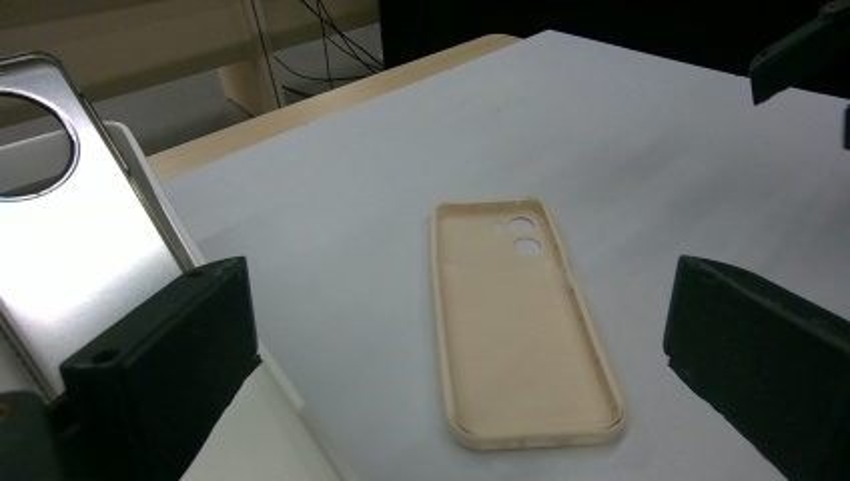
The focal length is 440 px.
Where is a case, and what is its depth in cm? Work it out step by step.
Location: (522, 319)
Endpoints: (438, 332), (587, 316)
Span in pixels = sqrt((587 - 438)^2 + (332 - 316)^2) = 150 px
Real span ≈ 8.4 cm
Depth = focal length * real span / span in pixels = 440 * 8.4 / 150 = 24.6 cm
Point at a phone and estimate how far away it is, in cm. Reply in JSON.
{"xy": [91, 251], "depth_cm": 21.9}
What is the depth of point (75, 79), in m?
1.283
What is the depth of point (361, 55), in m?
1.889
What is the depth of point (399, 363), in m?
0.226
